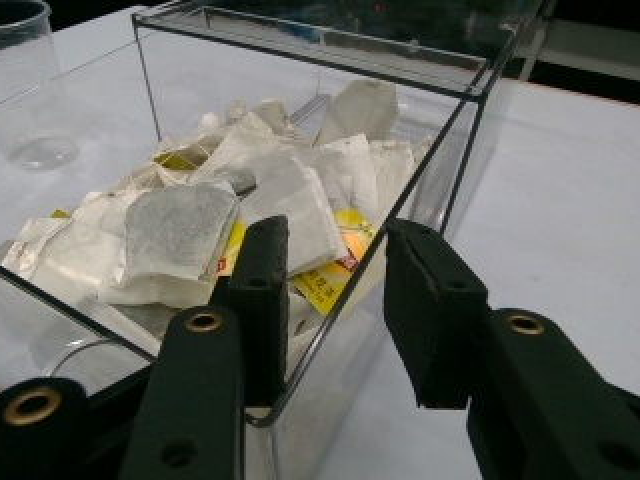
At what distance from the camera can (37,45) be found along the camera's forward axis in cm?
25.0

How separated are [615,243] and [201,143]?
0.781 ft

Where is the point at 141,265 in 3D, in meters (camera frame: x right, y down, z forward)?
(-0.058, 0.008, 0.138)

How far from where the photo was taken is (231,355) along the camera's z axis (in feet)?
0.206

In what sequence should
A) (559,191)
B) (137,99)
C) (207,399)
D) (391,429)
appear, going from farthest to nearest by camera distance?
(559,191) > (137,99) > (391,429) > (207,399)

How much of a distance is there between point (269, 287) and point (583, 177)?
1.003 feet

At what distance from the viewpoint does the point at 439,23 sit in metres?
0.295

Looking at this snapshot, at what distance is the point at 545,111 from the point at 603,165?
0.281 ft

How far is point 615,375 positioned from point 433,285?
6.58 inches

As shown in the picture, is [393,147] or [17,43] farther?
[17,43]

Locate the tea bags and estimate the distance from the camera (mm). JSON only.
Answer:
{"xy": [179, 227], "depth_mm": 150}

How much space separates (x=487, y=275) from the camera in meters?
0.235

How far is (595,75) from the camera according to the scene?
173.1cm

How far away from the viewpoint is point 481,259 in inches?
9.61

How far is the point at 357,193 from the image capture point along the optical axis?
0.551 feet

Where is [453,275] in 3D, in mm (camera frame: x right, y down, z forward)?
(23, 6, 78)

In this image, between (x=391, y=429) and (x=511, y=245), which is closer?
(x=391, y=429)

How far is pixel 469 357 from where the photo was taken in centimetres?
7.6
